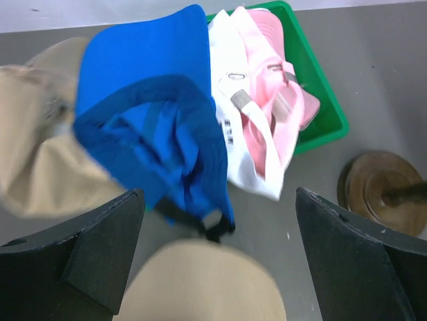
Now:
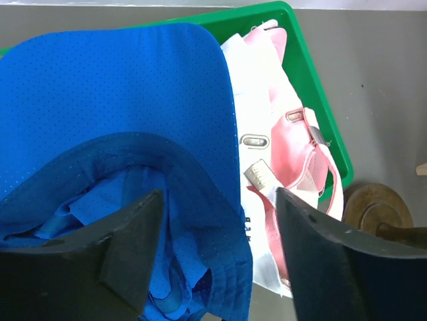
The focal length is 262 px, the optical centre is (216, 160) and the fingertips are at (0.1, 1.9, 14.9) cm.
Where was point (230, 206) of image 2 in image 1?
[205, 97]
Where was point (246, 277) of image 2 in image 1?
[222, 155]
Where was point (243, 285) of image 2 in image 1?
[221, 163]
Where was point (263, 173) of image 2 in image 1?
[244, 98]
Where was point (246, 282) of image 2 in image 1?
[223, 161]
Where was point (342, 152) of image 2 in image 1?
[337, 110]
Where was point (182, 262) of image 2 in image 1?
[181, 144]
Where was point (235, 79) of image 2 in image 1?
[220, 37]
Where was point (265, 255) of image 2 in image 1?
[244, 154]
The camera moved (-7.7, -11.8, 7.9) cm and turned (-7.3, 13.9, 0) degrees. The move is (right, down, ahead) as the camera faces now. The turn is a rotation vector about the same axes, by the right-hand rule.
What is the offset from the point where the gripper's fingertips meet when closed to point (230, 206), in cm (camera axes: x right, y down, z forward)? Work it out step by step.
Same point in image 1: (205, 97)
Lens distortion: small
Corrected for the turn = (205, 97) rotated by (7.3, -13.9, 0) degrees = (137, 57)
Shift in y = 57 - 206 = -149 px
Pixels from centre = 57 - 160 = -103 px
Depth = (focal length × move down - pixels from centre × move ahead) / shift = (262 × (-11.8) - (-103) × 7.9) / (-149) = (-3091.6 - (-813.7)) / (-149) = -2277.9 / (-149) = 15.3 cm
Right of the camera = (x - centre x) × depth / focal length = (230 - 216) × 15.3 / 262 = 0.8 cm
Down from the camera = (y - centre y) × depth / focal length = (206 - 160) × 15.3 / 262 = 2.7 cm
Offset = (right, down, depth) - fingertips = (0.8, 2.7, 15.3) - (0.1, 1.9, 14.9) = (0.7, 0.8, 0.4) cm
If I closed now, would that point be between the fingertips? yes
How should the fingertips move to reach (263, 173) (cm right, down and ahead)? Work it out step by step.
Same point in image 1: (244, 98)
Lens distortion: small
Corrected for the turn = (244, 98) rotated by (7.3, -13.9, 0) degrees = (180, 61)
Shift in y = 61 - 173 = -112 px
Pixels from centre = 61 - 160 = -99 px
Depth = (focal length × move down - pixels from centre × move ahead) / shift = (262 × (-11.8) - (-99) × 7.9) / (-112) = (-3091.6 - (-782.1)) / (-112) = -2309.5 / (-112) = 20.6 cm
Right of the camera = (x - centre x) × depth / focal length = (263 - 216) × 20.6 / 262 = 3.7 cm
Down from the camera = (y - centre y) × depth / focal length = (173 - 160) × 20.6 / 262 = 1.0 cm
Offset = (right, down, depth) - fingertips = (3.7, 1.0, 20.6) - (0.1, 1.9, 14.9) = (3.6, -0.9, 5.7) cm
If I closed now, would that point be between the fingertips? no
